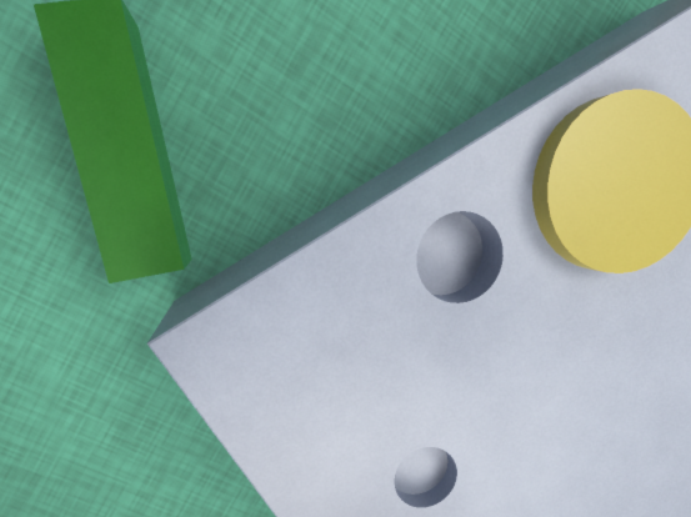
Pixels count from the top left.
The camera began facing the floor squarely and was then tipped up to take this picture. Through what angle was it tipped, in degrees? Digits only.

14

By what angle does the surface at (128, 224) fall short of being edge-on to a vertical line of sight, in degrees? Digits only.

90

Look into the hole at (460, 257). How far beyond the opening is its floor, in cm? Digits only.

1

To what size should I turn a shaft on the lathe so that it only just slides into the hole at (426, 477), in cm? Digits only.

2

